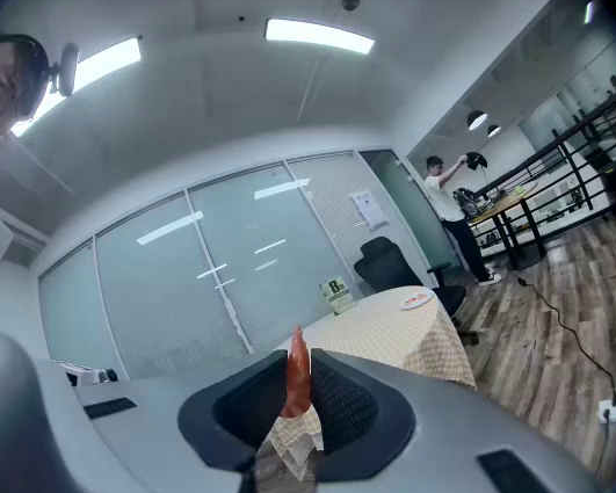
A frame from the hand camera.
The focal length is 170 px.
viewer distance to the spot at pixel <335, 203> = 1.900 m
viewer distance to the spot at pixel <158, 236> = 1.266 m
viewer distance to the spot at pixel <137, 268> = 1.115 m
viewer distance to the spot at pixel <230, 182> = 1.650 m
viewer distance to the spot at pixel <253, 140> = 1.926 m
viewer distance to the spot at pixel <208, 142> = 1.756 m
